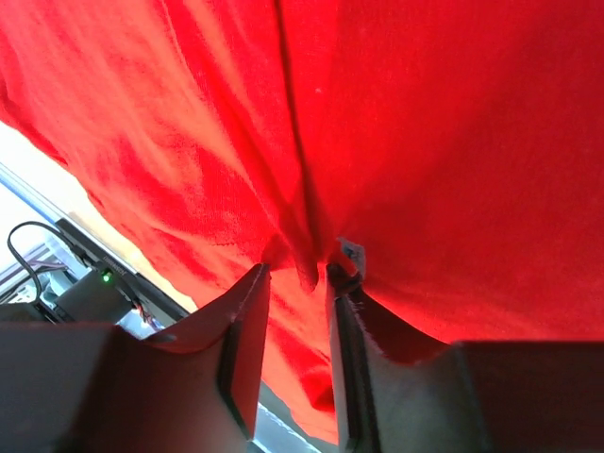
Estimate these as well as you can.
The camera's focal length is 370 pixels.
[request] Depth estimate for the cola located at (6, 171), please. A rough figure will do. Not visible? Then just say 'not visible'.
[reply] not visible
